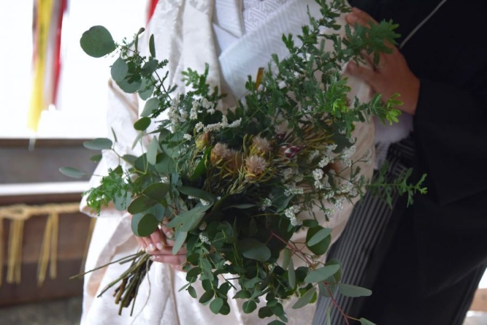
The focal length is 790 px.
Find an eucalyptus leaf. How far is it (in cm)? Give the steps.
Position in the image: (198, 193)
Edge pixels: (179, 187), (216, 199)
Apparent span = √((216 - 179)² + (199 - 187)²) = 39 px
Actual span ≈ 6.1 cm
Distance from the camera = focal length × actual span / apparent span = 790 × 6.1 / 39 = 123.6 cm
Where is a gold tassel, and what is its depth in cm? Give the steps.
Position in the image: (45, 251)
Edge pixels: (39, 286), (51, 213)
Apparent span = √((51 - 39)² + (286 - 213)²) = 74 px
Actual span ≈ 23.8 cm
Distance from the camera = focal length × actual span / apparent span = 790 × 23.8 / 74 = 254.1 cm
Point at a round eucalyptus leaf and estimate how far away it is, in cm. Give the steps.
Position in the image: (97, 41)
Edge pixels: (80, 39), (116, 45)
Apparent span = √((116 - 80)² + (45 - 39)²) = 36 px
Actual span ≈ 5.6 cm
Distance from the camera = focal length × actual span / apparent span = 790 × 5.6 / 36 = 122.9 cm
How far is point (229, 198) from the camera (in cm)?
129.5
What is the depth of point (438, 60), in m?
1.576
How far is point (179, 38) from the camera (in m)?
1.535
